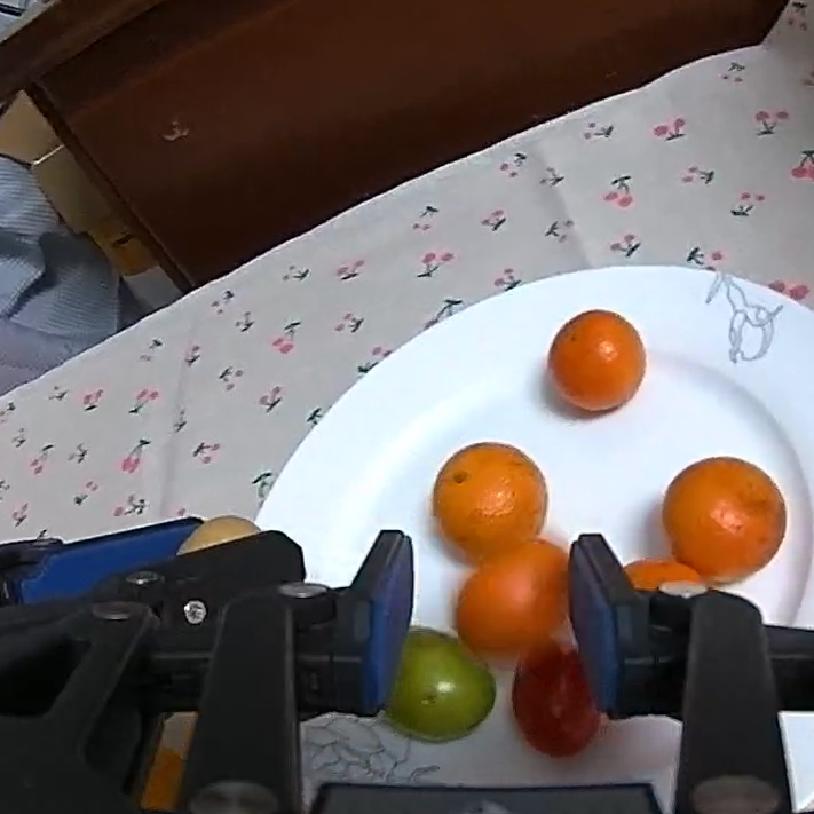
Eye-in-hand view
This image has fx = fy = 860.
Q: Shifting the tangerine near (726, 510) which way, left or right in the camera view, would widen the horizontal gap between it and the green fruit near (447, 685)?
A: Right.
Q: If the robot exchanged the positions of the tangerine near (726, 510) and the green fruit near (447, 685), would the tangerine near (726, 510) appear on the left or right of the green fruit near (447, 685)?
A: Left.
